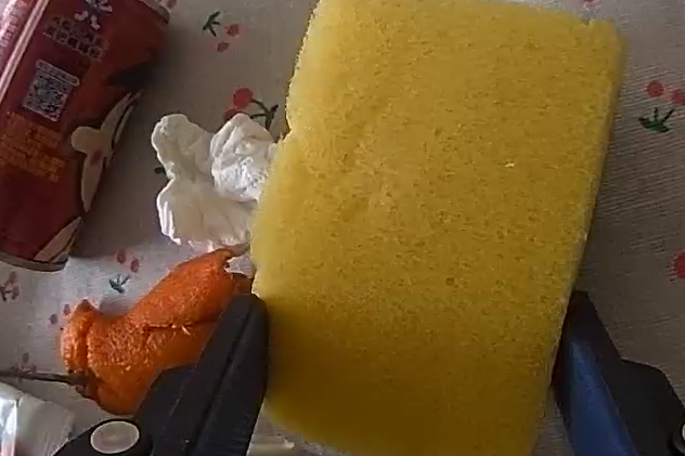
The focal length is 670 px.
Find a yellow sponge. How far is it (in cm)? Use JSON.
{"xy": [440, 212], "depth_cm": 11.5}
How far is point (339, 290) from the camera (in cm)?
11.6
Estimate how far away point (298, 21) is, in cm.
18.9
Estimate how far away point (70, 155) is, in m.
0.17
